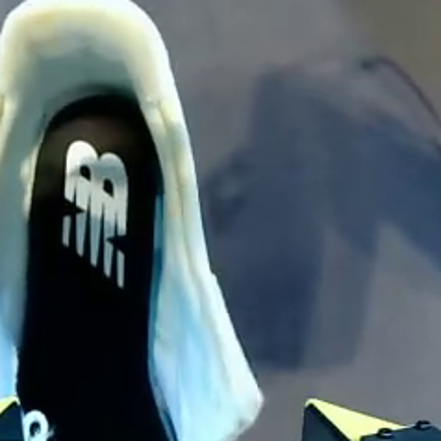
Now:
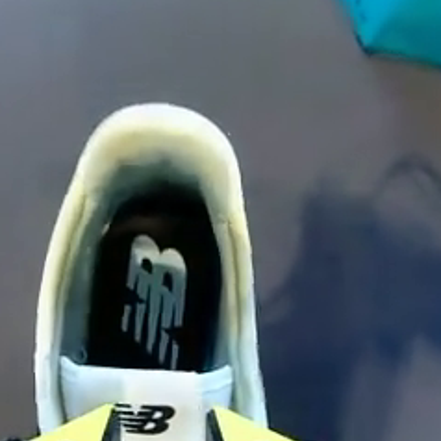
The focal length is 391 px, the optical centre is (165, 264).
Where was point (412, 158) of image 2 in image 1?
[370, 58]
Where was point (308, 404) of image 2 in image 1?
[274, 303]
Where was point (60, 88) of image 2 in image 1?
out of view
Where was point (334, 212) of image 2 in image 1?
[290, 109]
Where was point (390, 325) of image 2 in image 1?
[358, 224]
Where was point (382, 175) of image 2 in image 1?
[339, 73]
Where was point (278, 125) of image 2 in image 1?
[225, 25]
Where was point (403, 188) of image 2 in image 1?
[361, 87]
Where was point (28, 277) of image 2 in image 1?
out of view
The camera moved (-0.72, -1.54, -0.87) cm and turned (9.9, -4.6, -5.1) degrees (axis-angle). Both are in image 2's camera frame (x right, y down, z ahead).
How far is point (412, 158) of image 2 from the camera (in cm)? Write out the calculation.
Match in image 1: (370, 58)
Lens distortion: too large to triangulate
Estimated depth ≈ 24.7 cm
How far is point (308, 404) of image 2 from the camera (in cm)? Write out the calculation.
Match in image 1: (274, 303)
Lens distortion: too large to triangulate
Estimated depth ≈ 22.0 cm
